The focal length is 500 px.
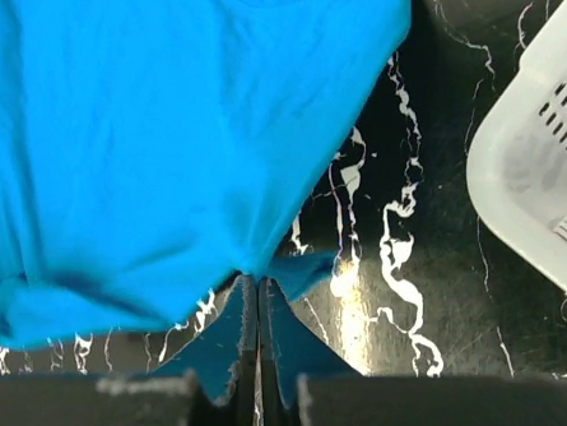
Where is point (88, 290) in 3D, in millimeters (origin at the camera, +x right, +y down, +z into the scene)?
(-177, 70, 443)

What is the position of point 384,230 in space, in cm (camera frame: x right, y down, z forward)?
(6.9, 1.2, 34.5)

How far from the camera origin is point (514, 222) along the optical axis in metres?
0.21

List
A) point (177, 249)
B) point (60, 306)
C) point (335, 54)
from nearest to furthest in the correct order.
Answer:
point (335, 54) → point (177, 249) → point (60, 306)

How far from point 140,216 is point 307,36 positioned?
203mm

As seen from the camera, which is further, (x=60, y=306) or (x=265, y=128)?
(x=60, y=306)

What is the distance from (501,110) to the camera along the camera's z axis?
21.5cm

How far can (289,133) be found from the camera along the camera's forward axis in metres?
0.35

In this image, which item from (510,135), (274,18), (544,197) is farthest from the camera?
(274,18)

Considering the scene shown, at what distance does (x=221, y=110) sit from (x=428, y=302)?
0.678ft

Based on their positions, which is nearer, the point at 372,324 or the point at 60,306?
the point at 372,324

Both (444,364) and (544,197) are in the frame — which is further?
(444,364)

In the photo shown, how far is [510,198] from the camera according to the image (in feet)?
0.70

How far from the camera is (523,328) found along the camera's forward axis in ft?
0.99

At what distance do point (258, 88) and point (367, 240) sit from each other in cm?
13.7

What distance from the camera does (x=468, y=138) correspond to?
32.1 centimetres

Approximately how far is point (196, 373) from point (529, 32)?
309 millimetres

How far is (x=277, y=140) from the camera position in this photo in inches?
14.17

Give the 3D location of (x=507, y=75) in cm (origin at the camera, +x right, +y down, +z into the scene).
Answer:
(13.7, -8.4, 31.1)

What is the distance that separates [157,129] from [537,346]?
32.5cm

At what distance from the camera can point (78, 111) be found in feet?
1.55

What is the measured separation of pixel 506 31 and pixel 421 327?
7.62 inches

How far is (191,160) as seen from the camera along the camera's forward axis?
15.93 inches
